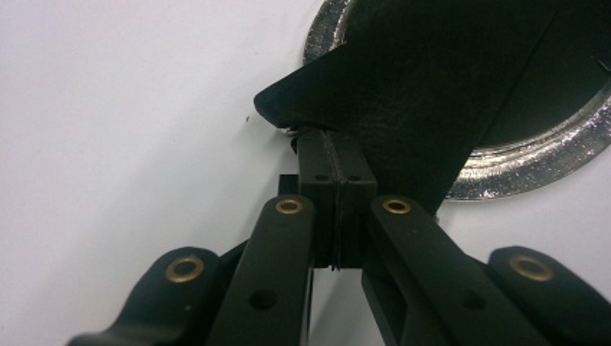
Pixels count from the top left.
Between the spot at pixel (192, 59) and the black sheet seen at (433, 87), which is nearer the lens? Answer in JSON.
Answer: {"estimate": "black sheet seen at (433, 87)"}
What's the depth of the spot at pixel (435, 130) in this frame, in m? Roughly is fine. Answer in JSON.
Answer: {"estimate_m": 0.11}
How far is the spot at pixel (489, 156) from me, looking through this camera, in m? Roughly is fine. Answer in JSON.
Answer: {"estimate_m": 0.10}
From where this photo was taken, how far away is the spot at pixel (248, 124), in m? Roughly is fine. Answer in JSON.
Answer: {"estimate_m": 0.12}
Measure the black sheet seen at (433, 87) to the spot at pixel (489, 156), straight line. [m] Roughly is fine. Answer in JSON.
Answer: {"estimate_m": 0.03}
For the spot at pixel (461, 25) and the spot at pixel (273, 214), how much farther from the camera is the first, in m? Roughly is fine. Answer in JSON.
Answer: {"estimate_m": 0.06}
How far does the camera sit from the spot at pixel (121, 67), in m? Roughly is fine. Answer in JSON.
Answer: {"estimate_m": 0.14}
